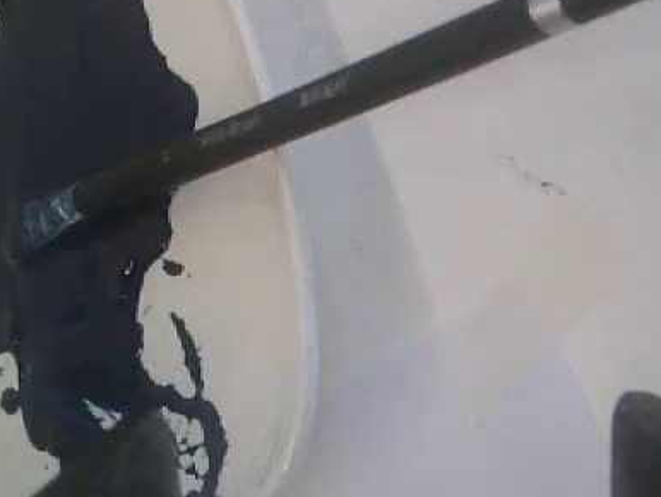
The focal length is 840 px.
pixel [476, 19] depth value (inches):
5.8
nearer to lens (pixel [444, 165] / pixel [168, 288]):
pixel [444, 165]
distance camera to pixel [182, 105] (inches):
10.1
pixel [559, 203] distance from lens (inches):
6.9
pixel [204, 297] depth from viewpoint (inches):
9.7
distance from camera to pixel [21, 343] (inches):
12.6
